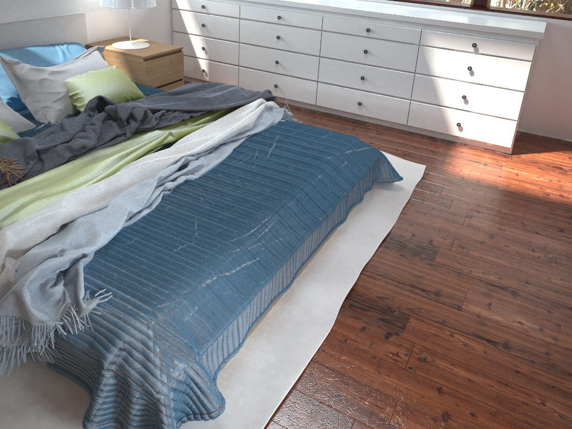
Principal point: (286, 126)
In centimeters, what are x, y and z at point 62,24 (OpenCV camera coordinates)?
(-161, -73, 351)

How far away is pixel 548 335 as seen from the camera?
6.15 feet

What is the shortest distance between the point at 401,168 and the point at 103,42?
8.07 ft

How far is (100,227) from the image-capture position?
67.4 inches

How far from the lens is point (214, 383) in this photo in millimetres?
1495

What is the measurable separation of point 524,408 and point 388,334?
0.48 metres

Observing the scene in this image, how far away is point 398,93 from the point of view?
372 centimetres

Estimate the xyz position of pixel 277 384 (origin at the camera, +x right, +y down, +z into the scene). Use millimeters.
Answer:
(-28, 840, 1586)

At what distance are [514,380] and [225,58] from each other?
3.37 metres

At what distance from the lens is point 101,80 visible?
2.99 meters

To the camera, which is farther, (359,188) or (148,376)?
(359,188)

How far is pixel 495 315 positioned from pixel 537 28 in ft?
6.94

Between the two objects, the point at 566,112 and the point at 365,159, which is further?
the point at 566,112

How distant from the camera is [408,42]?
3573 mm

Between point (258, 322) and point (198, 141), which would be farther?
point (198, 141)

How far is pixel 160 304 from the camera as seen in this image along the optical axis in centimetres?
150

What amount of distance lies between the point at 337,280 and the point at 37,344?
113 centimetres

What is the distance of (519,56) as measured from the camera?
3248mm

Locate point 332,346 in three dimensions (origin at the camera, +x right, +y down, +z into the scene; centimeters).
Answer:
(17, 80, 177)

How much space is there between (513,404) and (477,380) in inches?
4.8

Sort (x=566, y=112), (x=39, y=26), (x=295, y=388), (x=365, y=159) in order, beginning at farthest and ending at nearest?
(x=566, y=112) → (x=39, y=26) → (x=365, y=159) → (x=295, y=388)

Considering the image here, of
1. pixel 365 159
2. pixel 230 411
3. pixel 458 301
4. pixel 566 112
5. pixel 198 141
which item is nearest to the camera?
pixel 230 411

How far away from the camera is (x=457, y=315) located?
6.40ft
